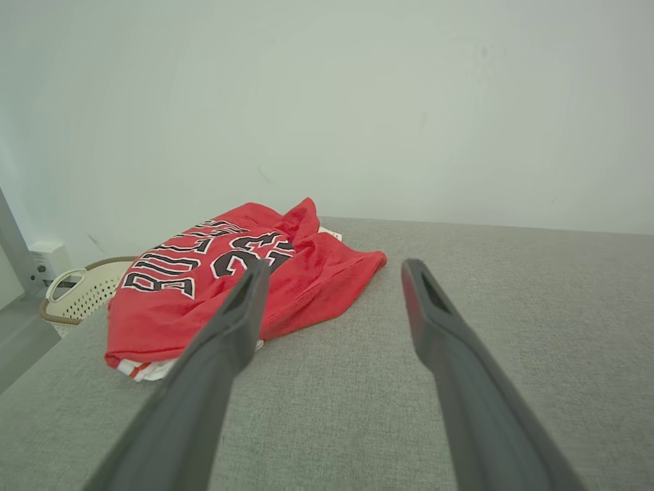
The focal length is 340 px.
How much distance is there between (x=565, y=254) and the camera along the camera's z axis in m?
0.370

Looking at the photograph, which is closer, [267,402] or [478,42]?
[267,402]

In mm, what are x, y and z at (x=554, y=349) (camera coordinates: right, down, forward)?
(168, 77, 242)

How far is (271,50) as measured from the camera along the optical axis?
56.4cm

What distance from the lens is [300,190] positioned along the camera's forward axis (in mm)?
661

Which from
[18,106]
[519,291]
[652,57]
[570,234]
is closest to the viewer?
[519,291]

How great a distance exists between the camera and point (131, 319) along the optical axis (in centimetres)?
23.1

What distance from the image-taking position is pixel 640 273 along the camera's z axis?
0.333m

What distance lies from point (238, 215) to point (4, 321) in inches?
29.11

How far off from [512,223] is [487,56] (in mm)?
300

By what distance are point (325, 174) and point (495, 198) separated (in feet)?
1.057

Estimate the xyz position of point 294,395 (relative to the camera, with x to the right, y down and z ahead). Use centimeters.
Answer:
(-2.1, 9.9, 22.3)

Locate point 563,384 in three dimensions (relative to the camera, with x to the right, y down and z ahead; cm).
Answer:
(15.7, 9.3, 21.7)

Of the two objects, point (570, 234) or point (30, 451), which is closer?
point (30, 451)

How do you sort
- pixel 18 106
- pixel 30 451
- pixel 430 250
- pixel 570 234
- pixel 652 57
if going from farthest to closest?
pixel 18 106 > pixel 652 57 > pixel 570 234 > pixel 430 250 > pixel 30 451

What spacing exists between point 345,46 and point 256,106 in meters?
0.187

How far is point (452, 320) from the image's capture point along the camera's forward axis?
78 mm

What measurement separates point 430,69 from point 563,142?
10.41 inches

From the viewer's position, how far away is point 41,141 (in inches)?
27.54

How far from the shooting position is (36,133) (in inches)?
27.32

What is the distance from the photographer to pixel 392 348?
0.250 m

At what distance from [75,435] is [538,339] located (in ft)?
1.076

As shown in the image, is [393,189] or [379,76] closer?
[379,76]
